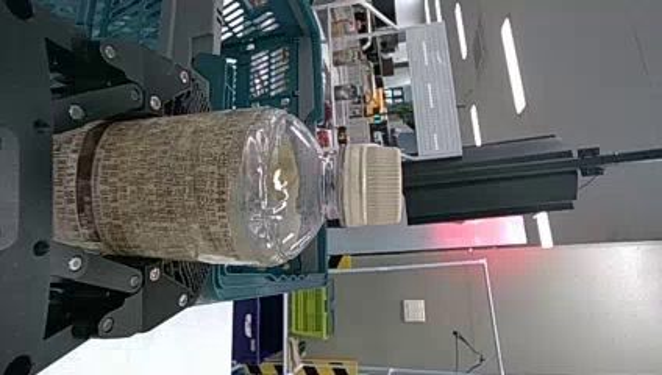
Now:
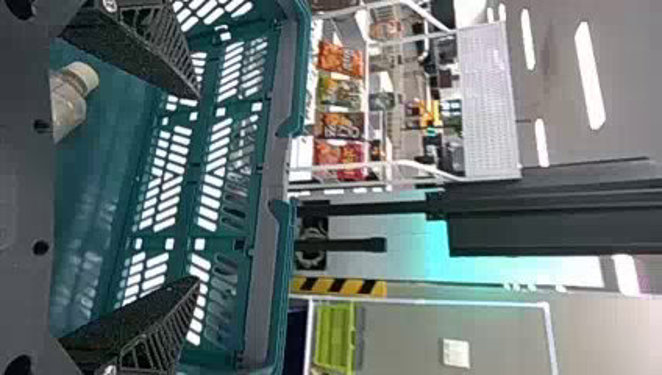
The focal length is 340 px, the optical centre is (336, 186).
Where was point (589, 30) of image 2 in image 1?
[511, 25]
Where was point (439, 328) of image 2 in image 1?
[400, 290]
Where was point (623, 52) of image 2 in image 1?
[538, 46]
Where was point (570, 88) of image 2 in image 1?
[498, 76]
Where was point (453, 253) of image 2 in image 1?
[411, 222]
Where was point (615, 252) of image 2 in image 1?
[534, 210]
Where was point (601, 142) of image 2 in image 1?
[524, 125]
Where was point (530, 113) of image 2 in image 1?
[465, 99]
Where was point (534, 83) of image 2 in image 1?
[468, 72]
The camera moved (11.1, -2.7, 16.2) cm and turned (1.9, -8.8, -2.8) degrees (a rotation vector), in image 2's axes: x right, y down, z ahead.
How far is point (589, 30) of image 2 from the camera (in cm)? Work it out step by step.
In image 1: (511, 25)
Lens distortion: small
Without the rotation = (511, 25) rotated by (-1.9, 8.8, 2.8) degrees = (588, 34)
Shift in y = 34 - 30 = 4 px, too small to triangulate
Estimated depth ≈ 402.7 cm
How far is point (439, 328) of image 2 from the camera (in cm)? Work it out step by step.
In image 1: (400, 290)
Lens distortion: small
Without the rotation = (400, 290) rotated by (-1.9, 8.8, 2.8) degrees = (451, 312)
Shift in y = 312 - 328 = -16 px
Pixels from centre = 312 - 186 = 126 px
Depth = (focal length · move down - pixels from centre · move ahead) / shift = (340 · (-2.7) - 126 · 16.2) / (-16) = (-918 - 2041.2) / (-16) = -2959.2 / (-16) = 184.9 cm
